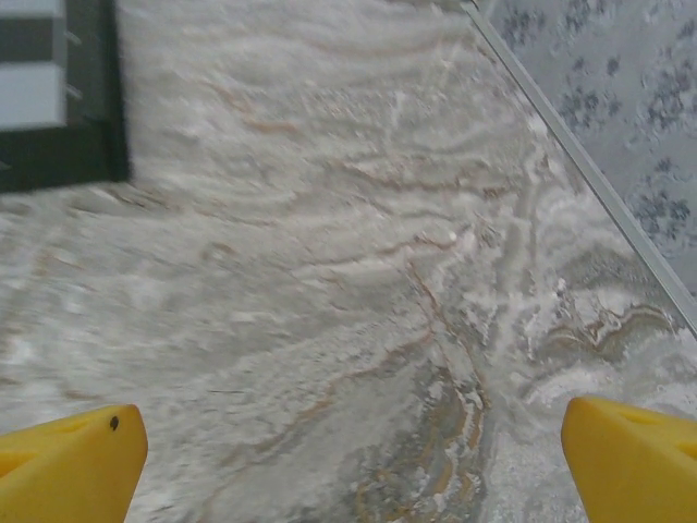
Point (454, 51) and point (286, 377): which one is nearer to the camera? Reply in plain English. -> Closer: point (286, 377)
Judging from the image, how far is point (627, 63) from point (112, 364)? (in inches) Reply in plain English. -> Somewhere around 15 inches.
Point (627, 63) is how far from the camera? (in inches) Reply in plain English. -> Roughly 12 inches.
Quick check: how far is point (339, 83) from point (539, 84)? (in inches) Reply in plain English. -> Looks like 9 inches.
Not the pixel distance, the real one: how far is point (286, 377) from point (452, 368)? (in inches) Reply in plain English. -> I'd say 3 inches.
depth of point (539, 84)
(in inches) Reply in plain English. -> Approximately 16 inches.
